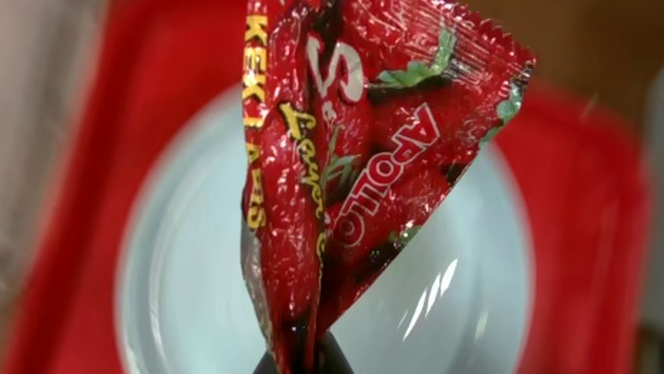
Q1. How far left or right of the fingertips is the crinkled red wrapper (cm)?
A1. 1.4 right

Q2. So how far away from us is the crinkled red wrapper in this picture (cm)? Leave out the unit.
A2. 8.1

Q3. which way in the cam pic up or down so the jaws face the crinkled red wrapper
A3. up

